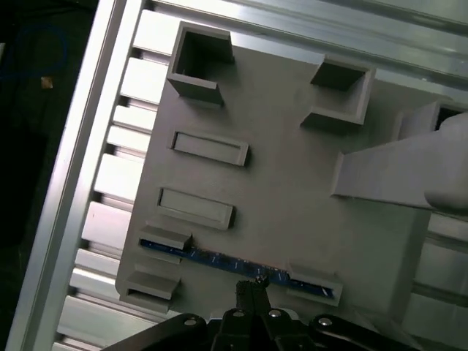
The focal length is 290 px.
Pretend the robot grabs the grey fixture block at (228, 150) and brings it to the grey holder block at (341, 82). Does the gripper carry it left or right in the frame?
right
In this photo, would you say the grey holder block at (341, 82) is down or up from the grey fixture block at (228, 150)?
up
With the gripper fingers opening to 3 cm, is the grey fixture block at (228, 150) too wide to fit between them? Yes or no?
no
